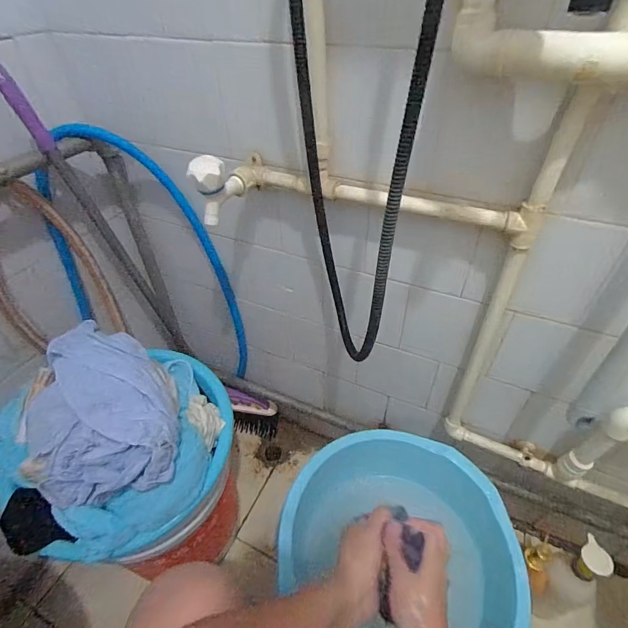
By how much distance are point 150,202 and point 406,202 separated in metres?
0.553

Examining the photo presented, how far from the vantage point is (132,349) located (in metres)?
0.574

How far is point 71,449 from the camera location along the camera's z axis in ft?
1.583

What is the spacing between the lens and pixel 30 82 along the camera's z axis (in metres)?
0.509

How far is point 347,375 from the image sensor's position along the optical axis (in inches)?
32.15

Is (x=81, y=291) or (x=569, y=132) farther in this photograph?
(x=81, y=291)

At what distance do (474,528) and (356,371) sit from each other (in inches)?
13.37

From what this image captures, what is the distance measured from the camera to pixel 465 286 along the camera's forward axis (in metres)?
0.550

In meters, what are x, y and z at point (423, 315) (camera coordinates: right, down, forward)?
(0.180, 0.003, 0.624)

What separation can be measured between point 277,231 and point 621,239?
47.2 centimetres

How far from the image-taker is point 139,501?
1.625 ft

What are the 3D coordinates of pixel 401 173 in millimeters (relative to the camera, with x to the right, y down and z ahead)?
(82, -131, 355)

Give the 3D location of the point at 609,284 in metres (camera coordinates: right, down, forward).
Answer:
(0.360, -0.035, 0.462)

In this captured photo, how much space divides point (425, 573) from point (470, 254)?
381 millimetres

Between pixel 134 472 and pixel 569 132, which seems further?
pixel 134 472

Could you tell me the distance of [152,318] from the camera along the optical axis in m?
0.864

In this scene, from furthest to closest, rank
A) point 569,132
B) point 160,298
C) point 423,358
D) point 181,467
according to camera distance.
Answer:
point 160,298 → point 423,358 → point 181,467 → point 569,132

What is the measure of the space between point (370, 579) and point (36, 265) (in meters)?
0.686

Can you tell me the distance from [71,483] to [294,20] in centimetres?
58.8

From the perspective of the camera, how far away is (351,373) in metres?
0.810

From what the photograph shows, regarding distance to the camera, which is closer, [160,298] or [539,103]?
[539,103]

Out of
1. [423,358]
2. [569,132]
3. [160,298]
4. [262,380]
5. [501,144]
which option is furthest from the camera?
[262,380]

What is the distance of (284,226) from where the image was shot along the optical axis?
0.642 meters
